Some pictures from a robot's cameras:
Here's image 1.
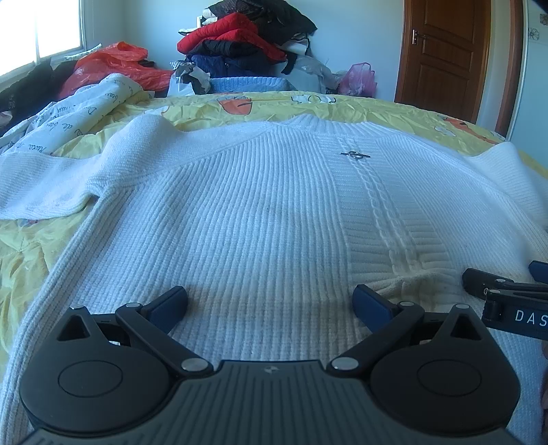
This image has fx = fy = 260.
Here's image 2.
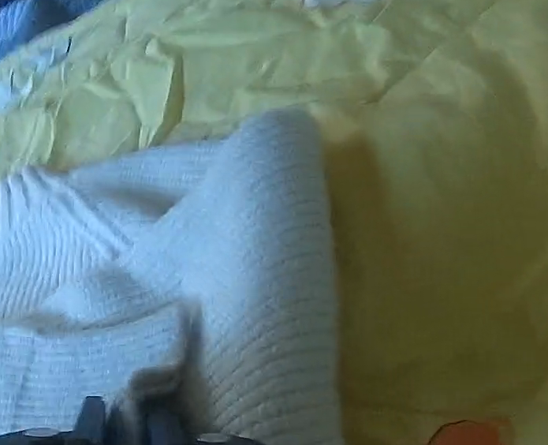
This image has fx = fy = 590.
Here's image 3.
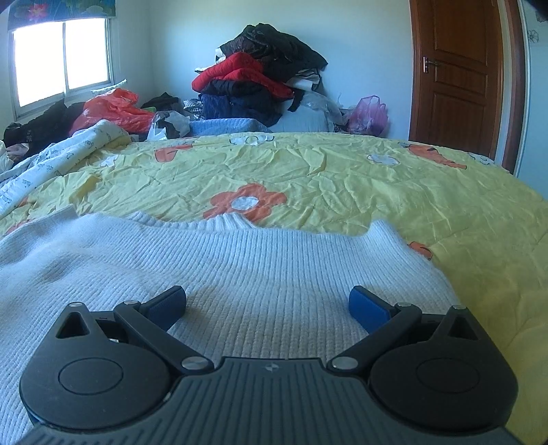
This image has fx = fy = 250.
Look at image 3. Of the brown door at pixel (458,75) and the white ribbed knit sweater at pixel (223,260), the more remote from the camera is the brown door.
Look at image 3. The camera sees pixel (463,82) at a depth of 154.0 cm.
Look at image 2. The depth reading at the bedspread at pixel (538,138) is 17.1 cm.
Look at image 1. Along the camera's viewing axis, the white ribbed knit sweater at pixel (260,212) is 17.5 cm out.
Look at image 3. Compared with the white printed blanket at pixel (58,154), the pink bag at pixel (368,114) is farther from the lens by 126.2 cm.
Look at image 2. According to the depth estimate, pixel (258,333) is 12.5 cm from the camera.
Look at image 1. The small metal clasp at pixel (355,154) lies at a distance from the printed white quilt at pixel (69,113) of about 49.2 cm.
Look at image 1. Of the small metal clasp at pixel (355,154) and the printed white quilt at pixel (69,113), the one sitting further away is the printed white quilt.
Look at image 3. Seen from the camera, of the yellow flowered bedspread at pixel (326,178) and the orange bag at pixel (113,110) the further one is the orange bag.
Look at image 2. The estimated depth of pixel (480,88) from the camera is 19.7 cm.
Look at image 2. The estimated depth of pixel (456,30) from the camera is 22.8 cm.
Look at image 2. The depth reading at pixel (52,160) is 31.0 cm.
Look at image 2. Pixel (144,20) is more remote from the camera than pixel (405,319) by 24.0 cm.
